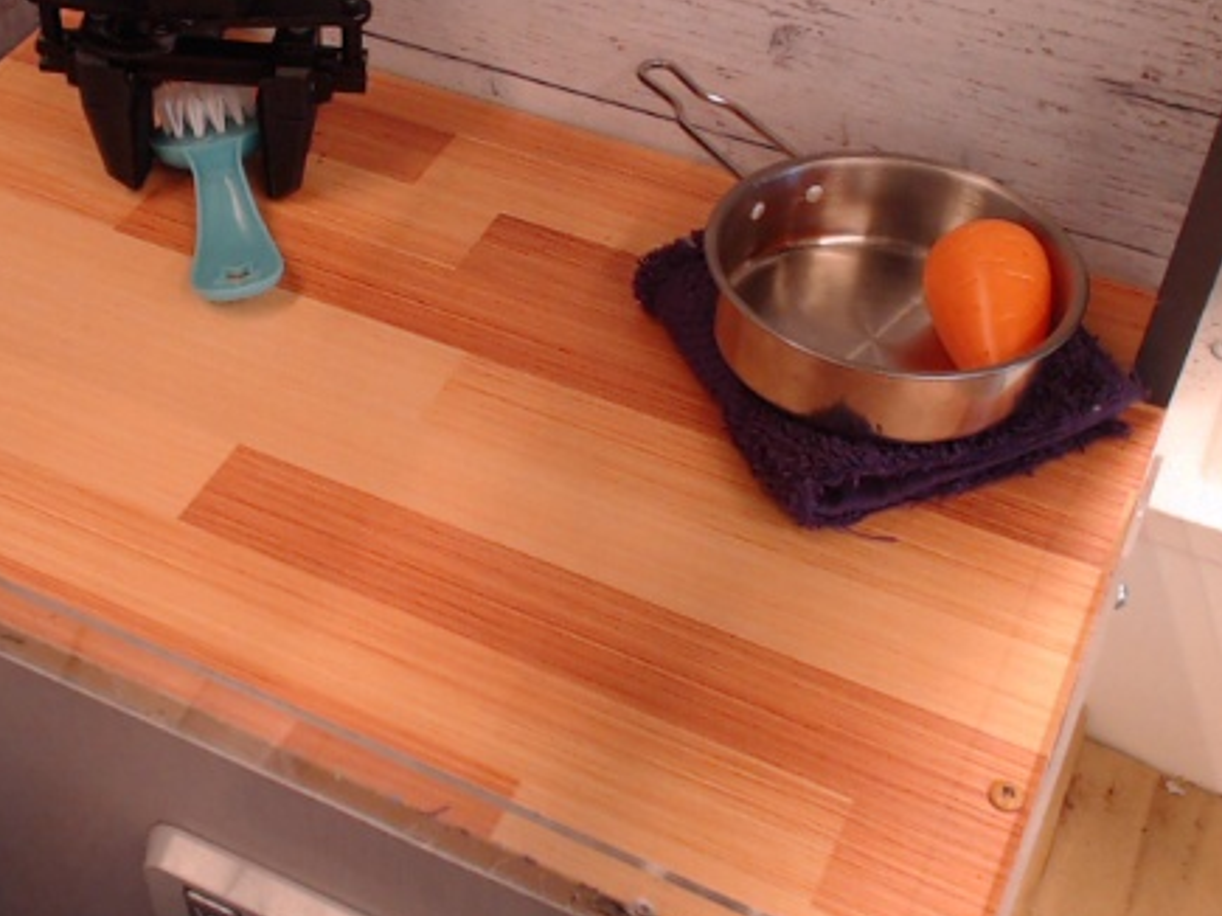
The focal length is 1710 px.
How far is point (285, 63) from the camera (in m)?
0.51
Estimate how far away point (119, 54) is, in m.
0.52
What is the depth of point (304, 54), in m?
0.51
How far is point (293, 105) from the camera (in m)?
0.52
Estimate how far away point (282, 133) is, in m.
0.52
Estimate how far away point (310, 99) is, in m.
0.52
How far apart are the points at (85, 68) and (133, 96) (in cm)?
2.9
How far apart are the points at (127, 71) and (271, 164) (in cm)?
5.1
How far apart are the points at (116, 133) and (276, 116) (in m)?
0.05
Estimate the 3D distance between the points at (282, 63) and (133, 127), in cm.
6.1
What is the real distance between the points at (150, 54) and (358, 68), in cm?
6.3
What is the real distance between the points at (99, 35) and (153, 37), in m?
0.02
